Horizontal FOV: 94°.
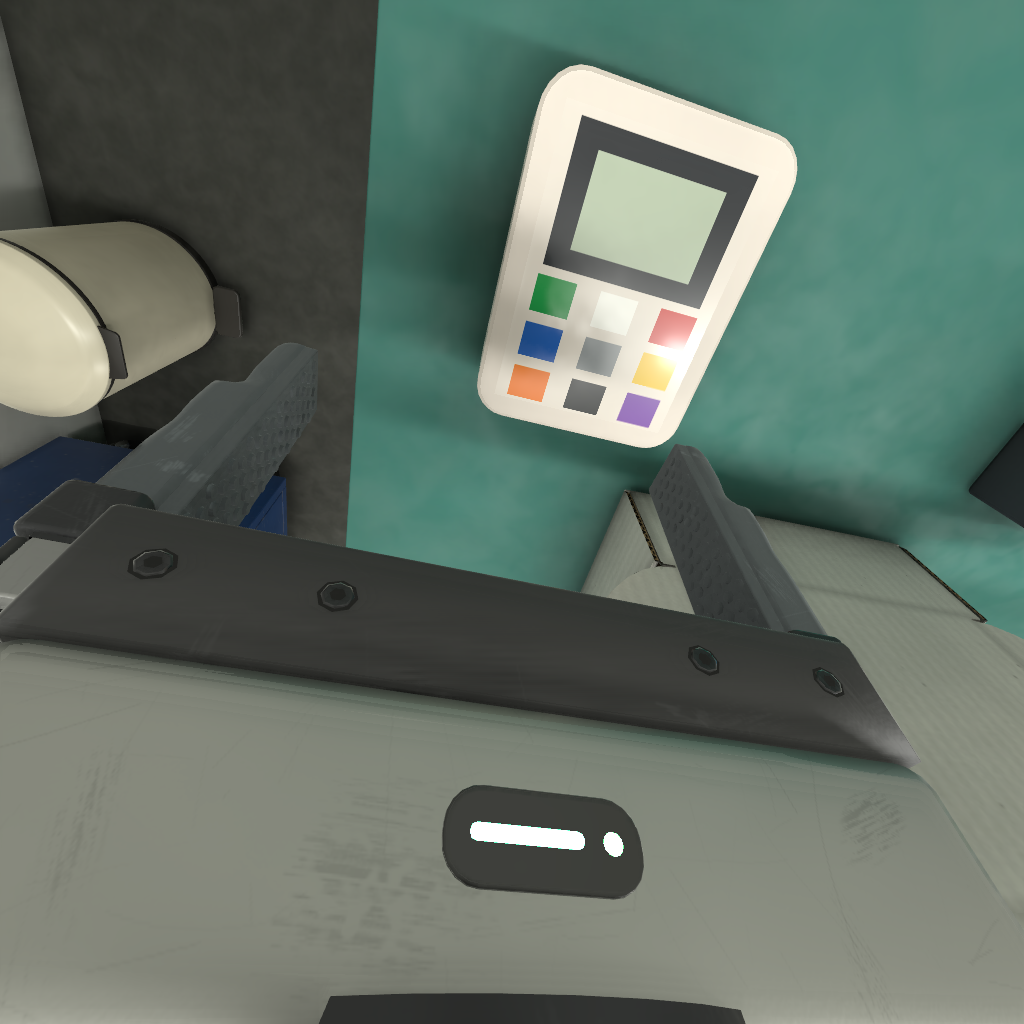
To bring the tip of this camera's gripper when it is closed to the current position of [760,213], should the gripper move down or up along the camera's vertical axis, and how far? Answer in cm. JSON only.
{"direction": "up", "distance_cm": 9.0}

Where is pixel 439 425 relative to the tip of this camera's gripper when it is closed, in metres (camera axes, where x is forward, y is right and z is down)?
(0.145, -0.041, -0.027)

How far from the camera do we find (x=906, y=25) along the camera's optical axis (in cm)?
20.0

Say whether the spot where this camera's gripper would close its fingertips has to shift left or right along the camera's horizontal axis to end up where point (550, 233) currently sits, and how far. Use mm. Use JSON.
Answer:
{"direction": "right", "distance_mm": 19}

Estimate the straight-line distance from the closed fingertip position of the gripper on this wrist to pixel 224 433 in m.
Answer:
0.078

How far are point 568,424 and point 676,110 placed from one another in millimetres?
123

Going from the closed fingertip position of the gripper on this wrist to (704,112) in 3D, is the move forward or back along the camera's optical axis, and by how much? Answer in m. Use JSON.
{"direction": "forward", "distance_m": 0.019}

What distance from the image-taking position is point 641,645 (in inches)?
2.61

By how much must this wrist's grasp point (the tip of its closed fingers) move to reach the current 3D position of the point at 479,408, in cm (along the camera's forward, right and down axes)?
(13.9, -1.6, -3.6)

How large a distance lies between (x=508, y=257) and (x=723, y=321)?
98 millimetres

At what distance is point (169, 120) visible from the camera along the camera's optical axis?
0.825 meters

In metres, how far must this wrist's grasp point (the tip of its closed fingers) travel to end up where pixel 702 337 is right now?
0.120

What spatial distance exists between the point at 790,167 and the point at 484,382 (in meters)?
0.143

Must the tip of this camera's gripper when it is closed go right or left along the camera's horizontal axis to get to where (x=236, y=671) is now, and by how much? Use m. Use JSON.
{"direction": "left", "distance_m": 0.025}

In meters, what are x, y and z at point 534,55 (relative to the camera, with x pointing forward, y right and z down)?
(0.202, 0.010, -0.194)

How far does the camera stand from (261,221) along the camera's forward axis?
0.910m

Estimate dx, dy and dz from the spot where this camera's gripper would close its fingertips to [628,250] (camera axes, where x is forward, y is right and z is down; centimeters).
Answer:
(4.3, 5.1, -7.9)

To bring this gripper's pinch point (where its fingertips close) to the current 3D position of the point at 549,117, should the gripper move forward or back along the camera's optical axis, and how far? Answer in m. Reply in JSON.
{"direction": "forward", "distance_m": 0.019}

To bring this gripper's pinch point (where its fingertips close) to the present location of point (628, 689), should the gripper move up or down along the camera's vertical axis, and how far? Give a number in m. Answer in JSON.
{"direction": "down", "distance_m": 0.049}

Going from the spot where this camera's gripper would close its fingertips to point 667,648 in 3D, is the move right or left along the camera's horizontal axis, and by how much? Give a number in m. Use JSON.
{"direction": "right", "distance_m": 0.025}
